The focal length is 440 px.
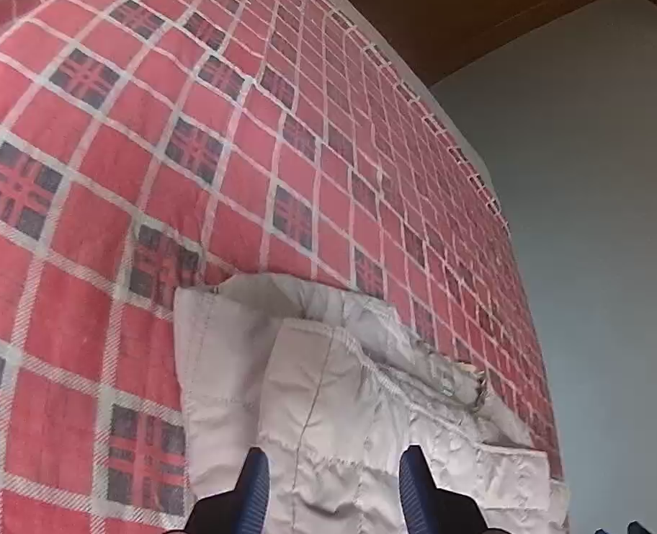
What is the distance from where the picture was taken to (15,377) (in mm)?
144

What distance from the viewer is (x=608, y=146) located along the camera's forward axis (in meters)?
1.48

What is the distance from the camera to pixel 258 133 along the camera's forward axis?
35.4 cm

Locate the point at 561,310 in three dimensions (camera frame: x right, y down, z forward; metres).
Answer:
(0.766, 0.117, 1.316)

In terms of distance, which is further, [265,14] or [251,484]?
[265,14]

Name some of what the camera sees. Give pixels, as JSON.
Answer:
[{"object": "pale beige quilted puffer jacket", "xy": [355, 502]}]

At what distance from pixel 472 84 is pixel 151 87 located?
2.41m

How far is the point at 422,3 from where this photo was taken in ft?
7.14

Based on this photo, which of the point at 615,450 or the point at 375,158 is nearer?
the point at 375,158

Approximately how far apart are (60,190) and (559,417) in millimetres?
1338

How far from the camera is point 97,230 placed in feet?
0.67

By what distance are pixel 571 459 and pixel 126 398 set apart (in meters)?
1.26

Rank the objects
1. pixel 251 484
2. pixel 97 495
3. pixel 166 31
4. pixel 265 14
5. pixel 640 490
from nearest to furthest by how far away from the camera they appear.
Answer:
1. pixel 251 484
2. pixel 97 495
3. pixel 166 31
4. pixel 265 14
5. pixel 640 490

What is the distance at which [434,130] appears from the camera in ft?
2.83

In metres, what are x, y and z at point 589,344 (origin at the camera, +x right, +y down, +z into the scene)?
(0.808, 0.210, 1.188)

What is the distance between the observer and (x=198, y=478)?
0.529ft

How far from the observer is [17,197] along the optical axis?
0.18 metres

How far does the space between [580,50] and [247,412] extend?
2.46m
